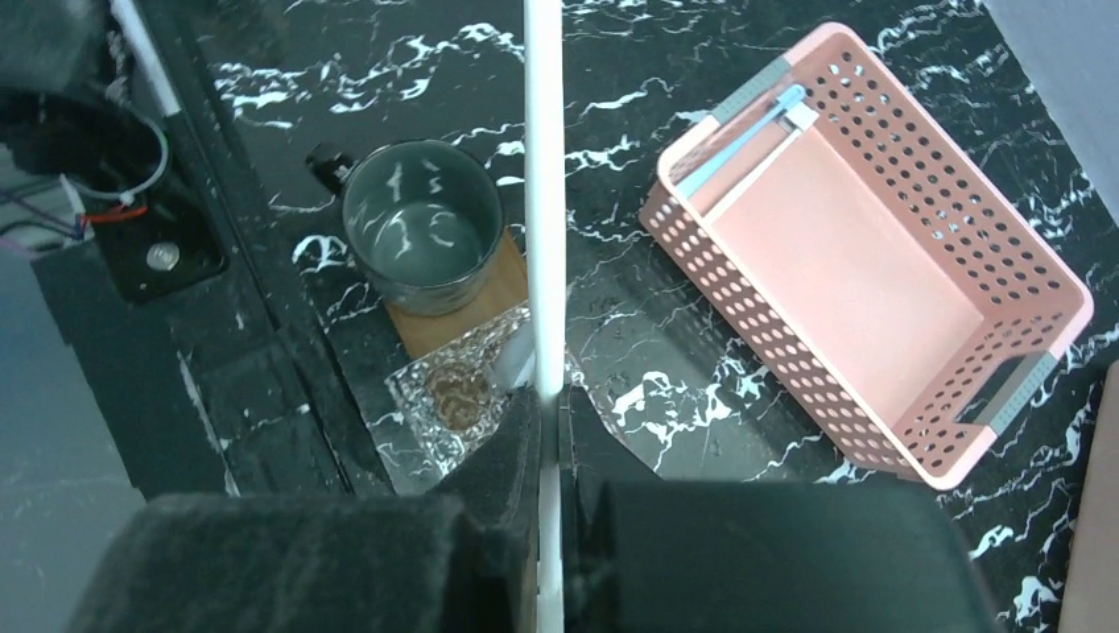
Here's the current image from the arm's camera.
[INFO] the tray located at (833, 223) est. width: 29.8 cm
